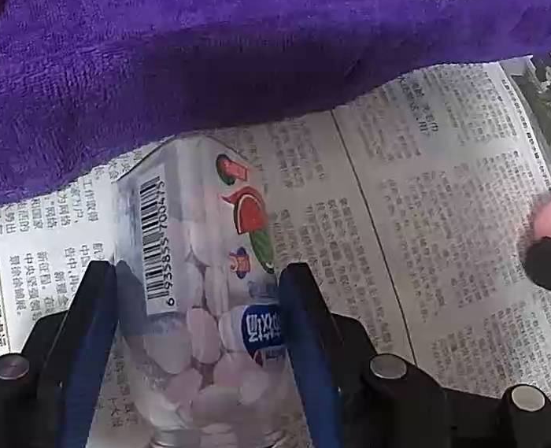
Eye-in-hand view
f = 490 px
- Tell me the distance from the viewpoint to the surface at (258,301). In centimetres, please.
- 9.8 cm
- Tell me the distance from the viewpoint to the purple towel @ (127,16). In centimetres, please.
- 14.8 cm
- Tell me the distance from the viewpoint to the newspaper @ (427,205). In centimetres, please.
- 16.2 cm
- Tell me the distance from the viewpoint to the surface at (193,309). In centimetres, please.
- 9.1 cm
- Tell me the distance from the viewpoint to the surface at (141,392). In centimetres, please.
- 9.5 cm
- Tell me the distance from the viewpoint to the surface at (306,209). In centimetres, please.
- 14.9 cm
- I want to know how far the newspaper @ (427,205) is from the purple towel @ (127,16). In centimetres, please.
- 12.2 cm
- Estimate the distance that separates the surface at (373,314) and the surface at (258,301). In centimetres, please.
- 5.8 cm
